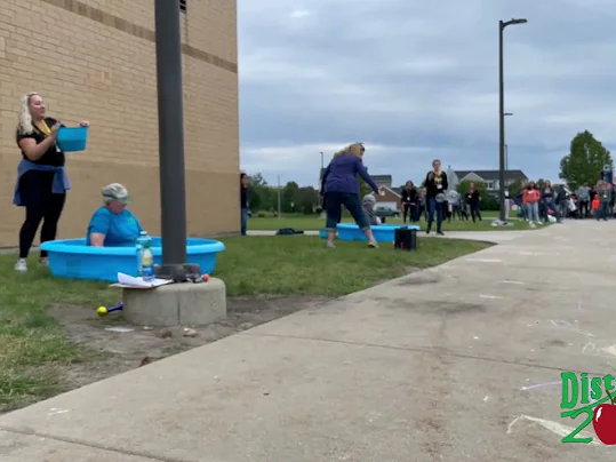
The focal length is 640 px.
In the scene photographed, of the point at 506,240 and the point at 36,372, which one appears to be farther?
the point at 506,240

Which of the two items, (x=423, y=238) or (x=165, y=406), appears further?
(x=423, y=238)

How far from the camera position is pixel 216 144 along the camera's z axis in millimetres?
16232

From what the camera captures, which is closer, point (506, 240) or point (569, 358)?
point (569, 358)

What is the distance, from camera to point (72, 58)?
11641 millimetres

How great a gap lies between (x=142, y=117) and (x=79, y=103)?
1.86m

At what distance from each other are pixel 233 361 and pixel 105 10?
10652 millimetres

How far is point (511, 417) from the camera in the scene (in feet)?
9.57

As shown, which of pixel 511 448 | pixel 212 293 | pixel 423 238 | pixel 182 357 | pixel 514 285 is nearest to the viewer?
pixel 511 448

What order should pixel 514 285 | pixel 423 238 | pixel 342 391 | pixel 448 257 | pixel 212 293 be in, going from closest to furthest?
1. pixel 342 391
2. pixel 212 293
3. pixel 514 285
4. pixel 448 257
5. pixel 423 238

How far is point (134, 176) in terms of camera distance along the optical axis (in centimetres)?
1329

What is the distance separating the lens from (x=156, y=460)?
2.42 m

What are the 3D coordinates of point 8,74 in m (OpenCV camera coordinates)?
(-4.85, -2.53, 10.24)

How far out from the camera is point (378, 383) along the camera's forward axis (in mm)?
3379

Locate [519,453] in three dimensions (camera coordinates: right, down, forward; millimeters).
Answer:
(821, 865, 2539)

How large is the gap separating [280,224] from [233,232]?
29.7ft

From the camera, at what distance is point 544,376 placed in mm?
3543

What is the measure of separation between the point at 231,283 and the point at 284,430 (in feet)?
13.4

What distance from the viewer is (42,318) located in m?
4.54

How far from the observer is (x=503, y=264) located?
882cm

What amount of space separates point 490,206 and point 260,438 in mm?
78480

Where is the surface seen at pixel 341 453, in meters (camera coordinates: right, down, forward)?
(0.13, 0.87, 2.51)

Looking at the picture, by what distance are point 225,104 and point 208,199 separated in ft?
8.42
